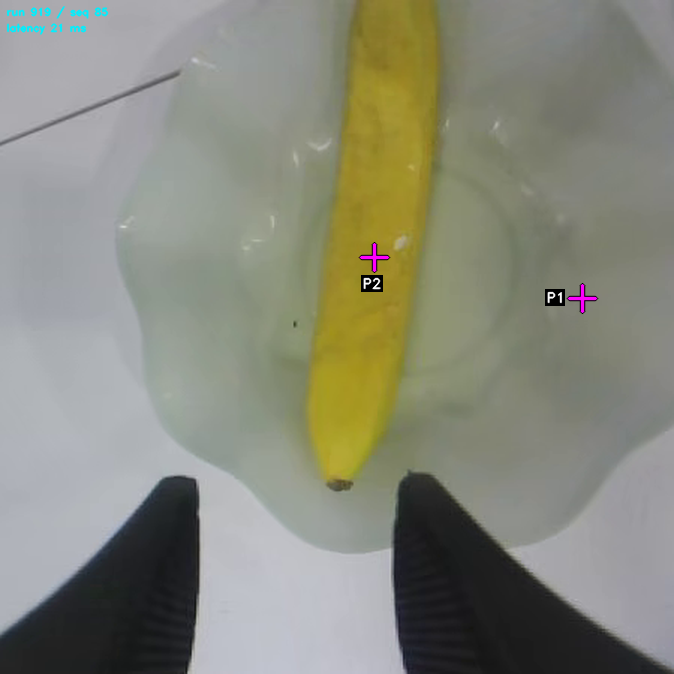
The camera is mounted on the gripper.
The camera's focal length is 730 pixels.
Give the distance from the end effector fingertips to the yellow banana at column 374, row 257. Around 7.0 inches.
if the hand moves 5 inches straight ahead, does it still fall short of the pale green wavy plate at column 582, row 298 Yes.
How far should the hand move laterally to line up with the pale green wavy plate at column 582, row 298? 4.5 inches right.
